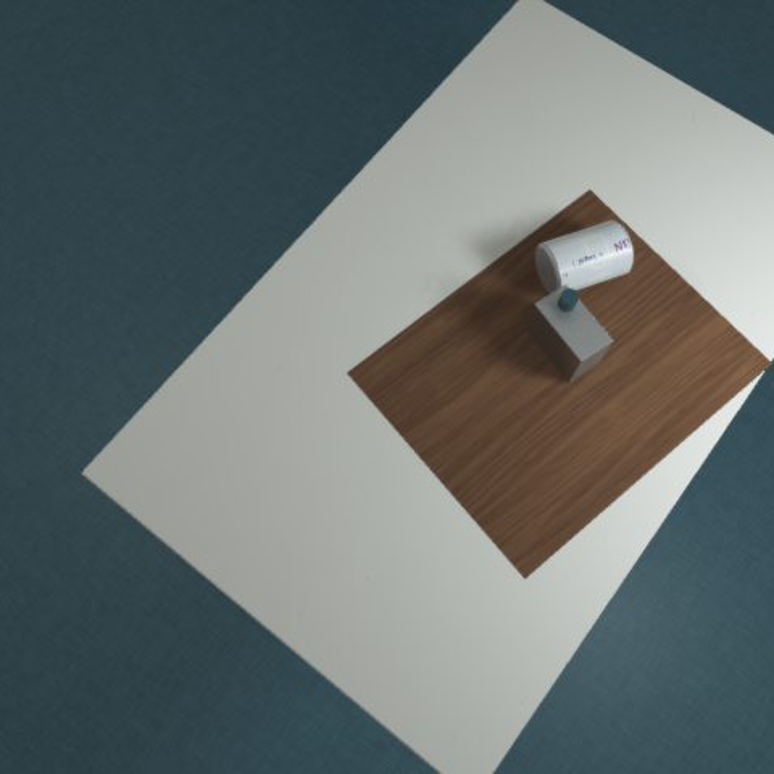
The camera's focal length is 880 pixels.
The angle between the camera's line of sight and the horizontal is 70 degrees.
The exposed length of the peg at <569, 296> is 2.1 cm.
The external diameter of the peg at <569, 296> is 2.3 cm.
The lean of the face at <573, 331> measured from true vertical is 90 degrees.
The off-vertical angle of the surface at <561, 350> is 1 degree.
